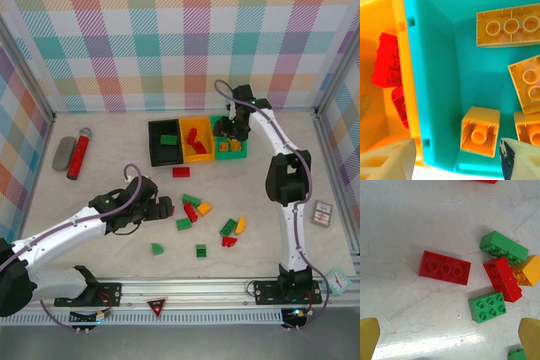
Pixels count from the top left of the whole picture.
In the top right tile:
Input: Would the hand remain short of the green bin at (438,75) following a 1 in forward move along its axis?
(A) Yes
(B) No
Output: (A)
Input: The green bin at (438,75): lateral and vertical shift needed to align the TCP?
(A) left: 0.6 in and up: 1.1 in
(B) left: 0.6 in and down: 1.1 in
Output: (A)
